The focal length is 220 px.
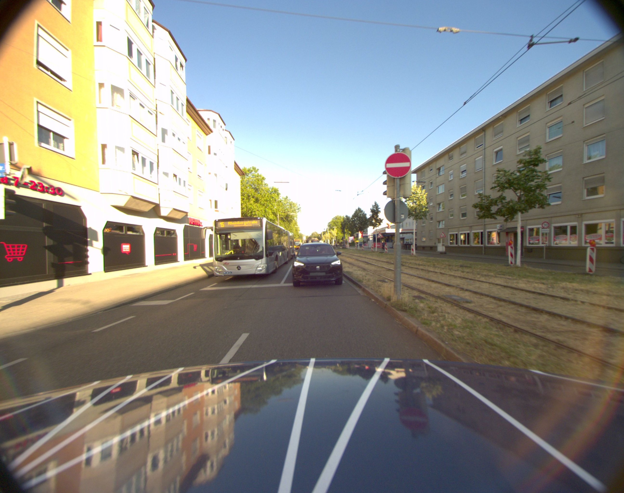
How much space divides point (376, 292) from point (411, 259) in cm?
1369

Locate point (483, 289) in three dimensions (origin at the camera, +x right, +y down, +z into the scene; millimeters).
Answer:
(5918, 1398, 7613)

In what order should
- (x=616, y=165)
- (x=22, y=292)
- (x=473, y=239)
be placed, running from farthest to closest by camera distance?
(x=473, y=239)
(x=616, y=165)
(x=22, y=292)

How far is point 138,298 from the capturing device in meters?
7.30

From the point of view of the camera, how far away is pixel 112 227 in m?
10.9

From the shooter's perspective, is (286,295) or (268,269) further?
(268,269)

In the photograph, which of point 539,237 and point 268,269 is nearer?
point 268,269

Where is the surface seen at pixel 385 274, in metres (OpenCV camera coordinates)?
(3.87, 1.34, 11.76)

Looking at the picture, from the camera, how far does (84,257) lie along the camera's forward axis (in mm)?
9484

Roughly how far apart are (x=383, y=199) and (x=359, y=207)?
3799 cm

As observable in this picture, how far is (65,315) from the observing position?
5.71 m

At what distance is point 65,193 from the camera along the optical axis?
28.6ft

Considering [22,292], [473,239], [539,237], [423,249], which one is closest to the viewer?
[22,292]

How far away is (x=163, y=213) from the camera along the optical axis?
14166mm

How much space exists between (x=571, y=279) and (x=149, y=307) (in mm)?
15614

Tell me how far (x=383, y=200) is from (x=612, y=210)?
20830mm

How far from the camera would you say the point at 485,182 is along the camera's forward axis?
2503cm

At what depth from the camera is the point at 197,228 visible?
20.1 m

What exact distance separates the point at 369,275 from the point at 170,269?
13.1 meters

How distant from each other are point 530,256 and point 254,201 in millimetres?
44117

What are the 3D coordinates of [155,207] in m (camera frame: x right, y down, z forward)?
(-9.79, -2.55, 13.58)

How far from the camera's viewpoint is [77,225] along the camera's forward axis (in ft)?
30.2

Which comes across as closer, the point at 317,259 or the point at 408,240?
the point at 317,259
